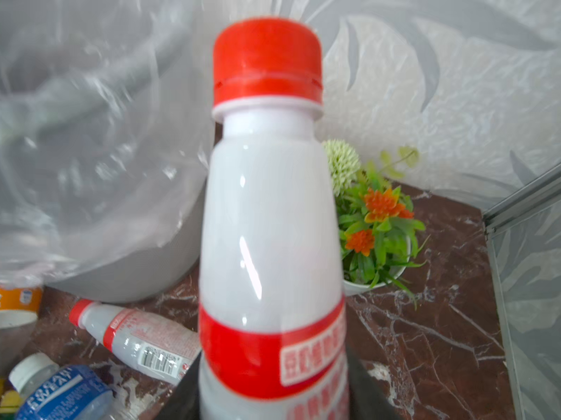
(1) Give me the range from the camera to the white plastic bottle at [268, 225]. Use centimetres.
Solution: 6
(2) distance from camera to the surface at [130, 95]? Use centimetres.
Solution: 11
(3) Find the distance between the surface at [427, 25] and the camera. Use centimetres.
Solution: 32
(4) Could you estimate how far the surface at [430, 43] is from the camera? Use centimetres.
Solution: 34
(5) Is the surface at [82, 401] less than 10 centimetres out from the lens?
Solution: No
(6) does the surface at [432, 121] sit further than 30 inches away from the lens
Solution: No
